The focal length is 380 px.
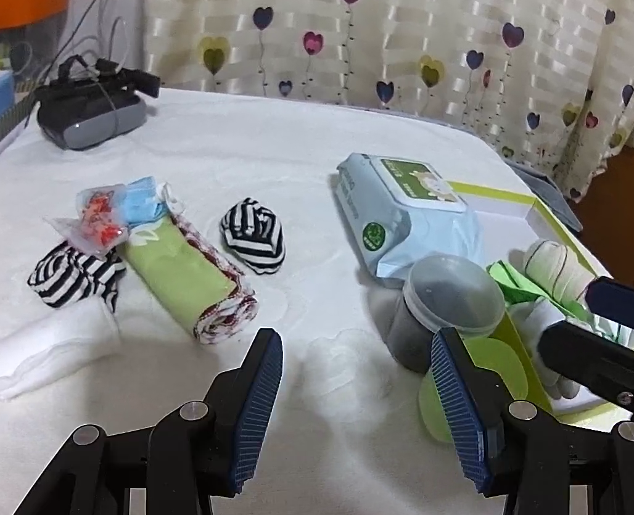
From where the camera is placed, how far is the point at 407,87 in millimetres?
759

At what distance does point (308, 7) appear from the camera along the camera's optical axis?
616 mm

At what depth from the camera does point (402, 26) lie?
2.118 feet

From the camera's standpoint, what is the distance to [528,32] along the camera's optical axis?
2.301 ft

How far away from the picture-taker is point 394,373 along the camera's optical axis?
9.77 inches

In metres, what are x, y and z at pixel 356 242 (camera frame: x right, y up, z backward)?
(0.035, 0.014, -0.344)

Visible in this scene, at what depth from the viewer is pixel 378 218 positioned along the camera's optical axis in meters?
0.30

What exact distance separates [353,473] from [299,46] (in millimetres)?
714

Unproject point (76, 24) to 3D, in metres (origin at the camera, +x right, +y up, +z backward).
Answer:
(-0.529, 0.476, -0.574)

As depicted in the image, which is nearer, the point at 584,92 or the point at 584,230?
the point at 584,92

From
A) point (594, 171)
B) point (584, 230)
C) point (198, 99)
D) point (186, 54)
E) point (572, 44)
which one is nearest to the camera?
point (198, 99)

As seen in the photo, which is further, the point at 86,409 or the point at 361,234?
the point at 361,234

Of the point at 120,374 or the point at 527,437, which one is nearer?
the point at 527,437

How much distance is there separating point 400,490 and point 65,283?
249 millimetres

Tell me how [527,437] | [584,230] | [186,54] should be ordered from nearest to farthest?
[527,437] < [186,54] < [584,230]

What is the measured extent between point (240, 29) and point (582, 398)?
0.73 meters

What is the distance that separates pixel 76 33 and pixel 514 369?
3.010ft

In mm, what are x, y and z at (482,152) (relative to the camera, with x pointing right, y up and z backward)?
(277, 176, -580)

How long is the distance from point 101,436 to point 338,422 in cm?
17.0

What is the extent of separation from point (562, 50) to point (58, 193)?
1.07 m

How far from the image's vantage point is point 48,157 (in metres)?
0.36

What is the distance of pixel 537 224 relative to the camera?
41.2 cm

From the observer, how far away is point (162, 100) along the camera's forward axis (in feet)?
1.65
